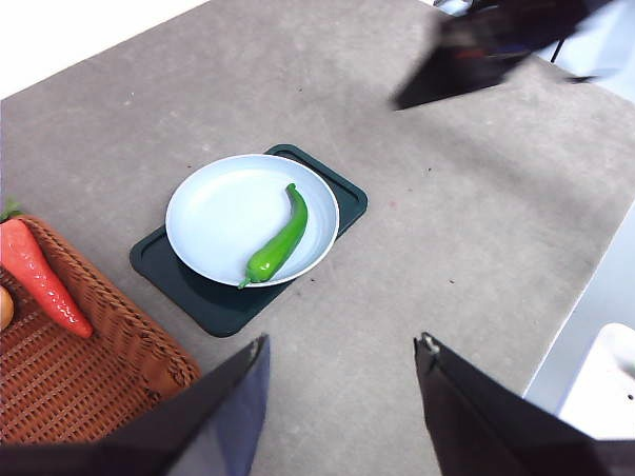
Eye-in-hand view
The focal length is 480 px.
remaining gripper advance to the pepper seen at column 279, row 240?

41 centimeters

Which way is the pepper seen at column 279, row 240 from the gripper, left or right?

Left

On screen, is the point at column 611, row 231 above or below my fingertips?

Above

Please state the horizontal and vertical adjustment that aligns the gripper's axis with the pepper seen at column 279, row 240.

8 centimeters left / 11 centimeters down

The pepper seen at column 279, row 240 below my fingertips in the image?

No

